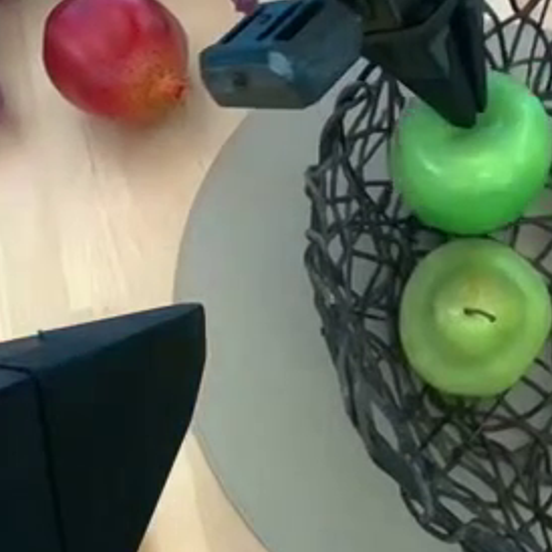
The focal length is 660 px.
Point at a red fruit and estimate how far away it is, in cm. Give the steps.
Position in the image: (113, 53)
Edges: (44, 27), (187, 75)
Apparent span = sqrt((187 - 44)^2 + (75 - 27)^2) = 151 px
True span: about 8.2 cm
Depth = focal length * true span / apparent span = 660 * 8.2 / 151 = 35.8 cm
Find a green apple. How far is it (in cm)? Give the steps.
Position in the image: (476, 297)
Edges: (475, 238), (475, 395)
Apparent span = 395 - 238 = 157 px
True span: about 7.4 cm
Depth = focal length * true span / apparent span = 660 * 7.4 / 157 = 31.1 cm
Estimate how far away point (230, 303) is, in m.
0.374
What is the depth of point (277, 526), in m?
0.333
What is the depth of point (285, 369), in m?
0.362
